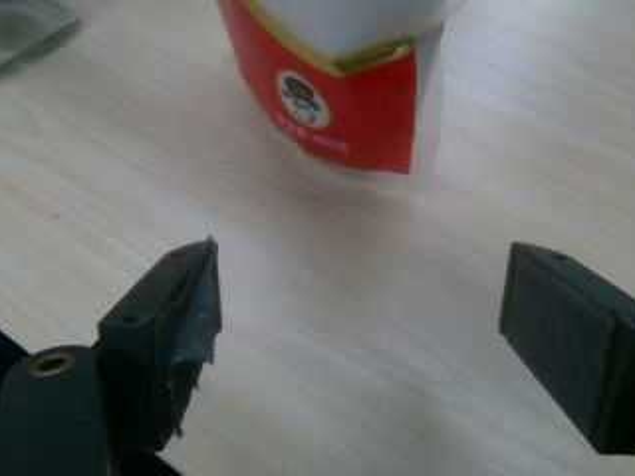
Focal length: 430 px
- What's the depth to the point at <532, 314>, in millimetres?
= 85
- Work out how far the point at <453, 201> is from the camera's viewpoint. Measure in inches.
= 6.7
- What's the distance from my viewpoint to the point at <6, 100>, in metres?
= 0.189
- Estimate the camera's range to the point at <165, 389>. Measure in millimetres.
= 66
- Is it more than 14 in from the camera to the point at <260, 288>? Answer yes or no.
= no
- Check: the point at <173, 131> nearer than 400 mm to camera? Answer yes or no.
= yes
